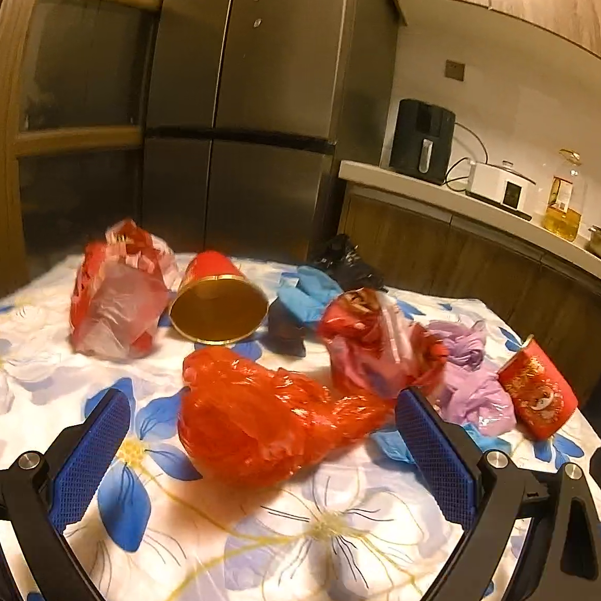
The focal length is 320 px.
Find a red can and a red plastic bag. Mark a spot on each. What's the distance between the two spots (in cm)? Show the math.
Red can: at (216, 308), depth ~ 27.8 cm
Red plastic bag: at (127, 275), depth ~ 20.6 cm
Gap in the image plane ~ 5.8 cm
Depth gap = 27.8 - 20.6 = 7.2 cm
Total distance = sqrt(gap in the image plane**2 + depth gap**2) = sqrt(5.8**2 + 7.2**2) = 9.2 cm
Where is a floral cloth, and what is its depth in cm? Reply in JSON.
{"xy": [335, 554], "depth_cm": 12.4}
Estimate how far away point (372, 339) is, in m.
0.197
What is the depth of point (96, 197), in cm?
104.6
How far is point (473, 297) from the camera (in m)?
0.764
